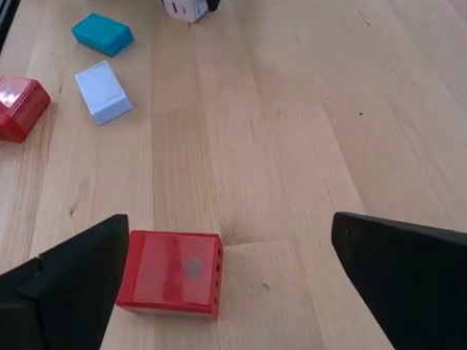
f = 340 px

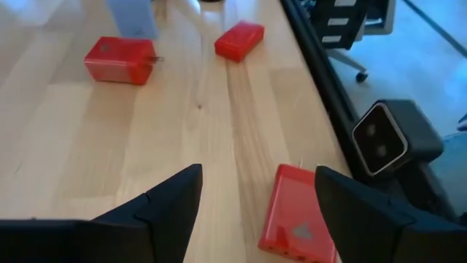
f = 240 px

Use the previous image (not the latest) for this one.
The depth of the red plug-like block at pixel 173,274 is 18.8cm.
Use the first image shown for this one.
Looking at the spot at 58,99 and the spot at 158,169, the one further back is the spot at 58,99.
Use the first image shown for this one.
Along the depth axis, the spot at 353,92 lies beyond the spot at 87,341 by 20.5cm.
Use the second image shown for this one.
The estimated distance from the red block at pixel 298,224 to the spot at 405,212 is 8.8cm.
